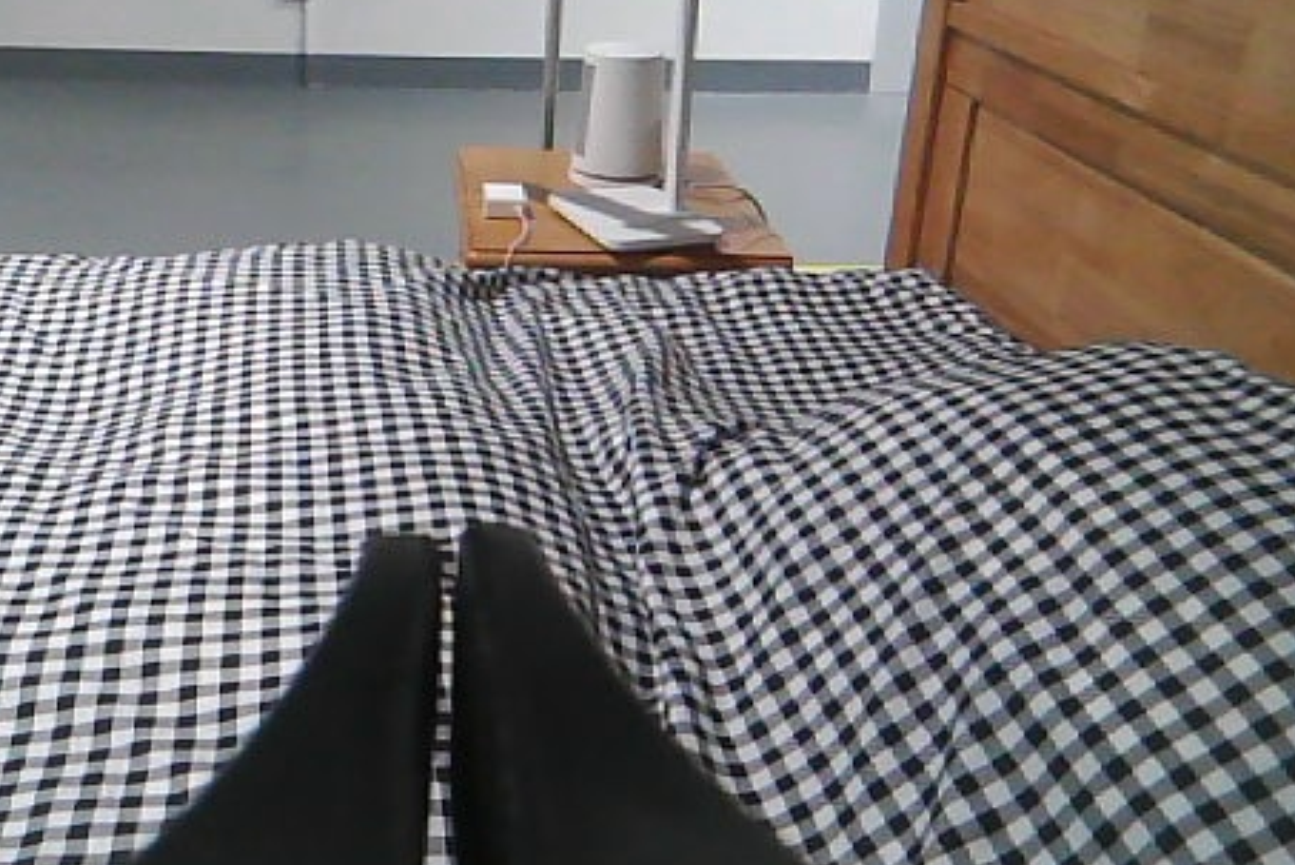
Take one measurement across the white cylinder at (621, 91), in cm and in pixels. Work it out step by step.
Physical size ≈ 18.6 cm
Edge pixels: (616, 180), (624, 43)
Apparent size = √((624 − 616)² + (180 − 43)²) = 137 px
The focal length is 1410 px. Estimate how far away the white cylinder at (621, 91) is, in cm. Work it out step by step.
Distance = focal length × physical size / apparent size = 1410 × 18.6 / 137 = 191.4 cm
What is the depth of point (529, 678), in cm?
9.0
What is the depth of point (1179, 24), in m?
1.041
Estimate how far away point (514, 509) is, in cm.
93.7
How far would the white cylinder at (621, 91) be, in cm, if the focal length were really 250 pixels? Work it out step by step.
Distance = focal length × physical size / apparent size = 250 × 18.6 / 137 = 33.9 cm
